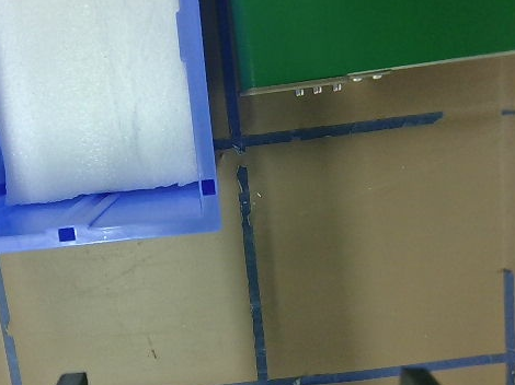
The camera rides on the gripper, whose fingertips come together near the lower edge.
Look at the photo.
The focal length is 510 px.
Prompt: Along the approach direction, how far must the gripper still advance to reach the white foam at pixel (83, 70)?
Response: About 10.0 inches.

